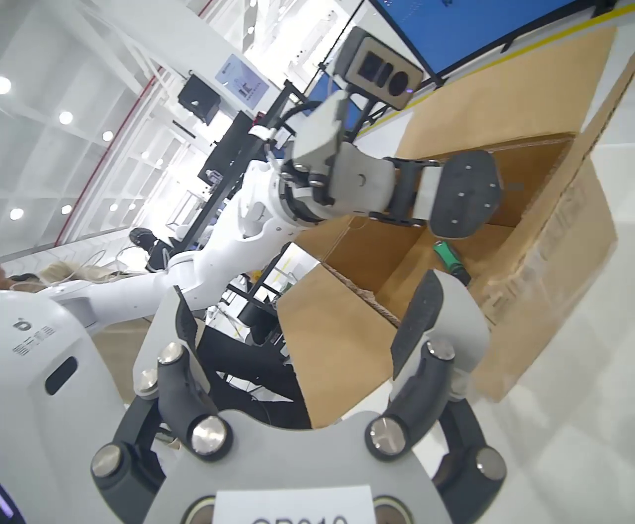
* **the spot at 326,185 range from camera:** 7 inches
* **camera-to-spot at 214,63 distance:** 118 inches
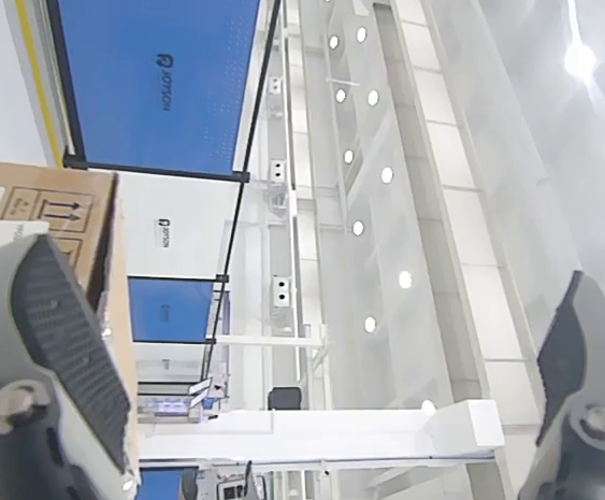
* **the spot at 216,256 range from camera:** 174 inches
* **camera-to-spot at 55,377 distance:** 3 inches
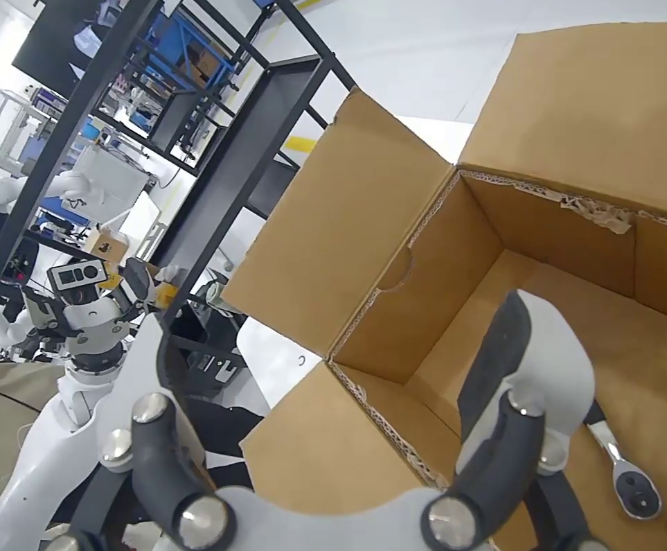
* **the spot at 175,265 range from camera:** 33 inches
* **camera-to-spot at 497,442 distance:** 3 inches
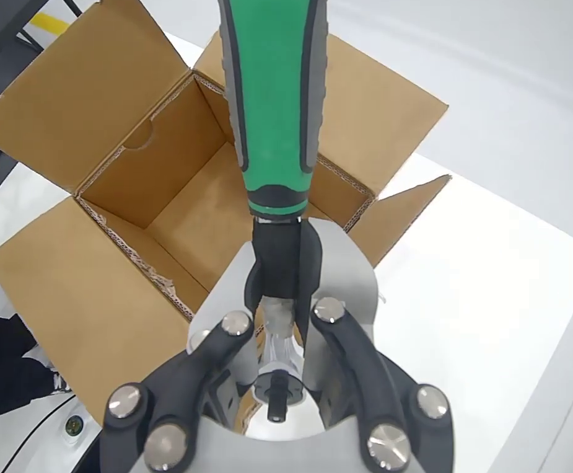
* **the spot at 333,30 range from camera:** 57 inches
* **camera-to-spot at 546,49 distance:** 49 inches
